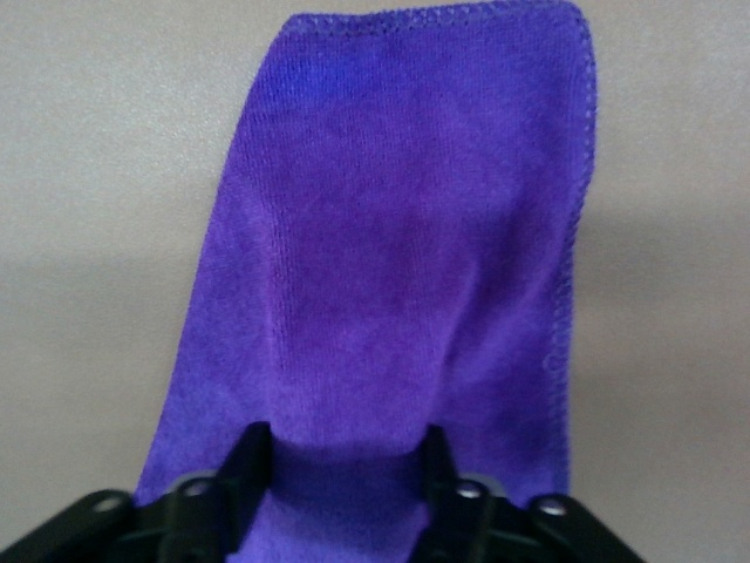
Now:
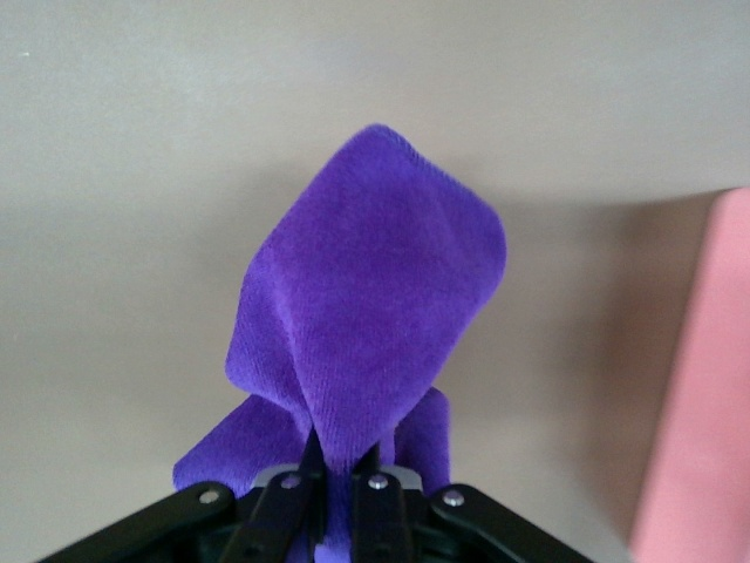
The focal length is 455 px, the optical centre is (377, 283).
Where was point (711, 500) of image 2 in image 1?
out of view
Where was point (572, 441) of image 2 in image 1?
out of view
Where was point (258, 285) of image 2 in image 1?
moved
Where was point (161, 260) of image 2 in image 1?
[64, 241]
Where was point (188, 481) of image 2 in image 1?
moved
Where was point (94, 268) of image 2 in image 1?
out of view
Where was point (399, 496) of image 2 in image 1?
on the gripper
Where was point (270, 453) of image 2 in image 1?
moved
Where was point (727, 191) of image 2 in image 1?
out of view
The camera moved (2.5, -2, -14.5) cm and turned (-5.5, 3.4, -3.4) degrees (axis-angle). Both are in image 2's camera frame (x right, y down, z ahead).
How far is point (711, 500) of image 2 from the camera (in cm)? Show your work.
Match in image 1: out of view, so can't triangulate
Depth by eye ≈ 34.8 cm
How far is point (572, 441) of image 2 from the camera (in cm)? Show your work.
Match in image 1: out of view, so can't triangulate
Depth by eye ≈ 33.2 cm
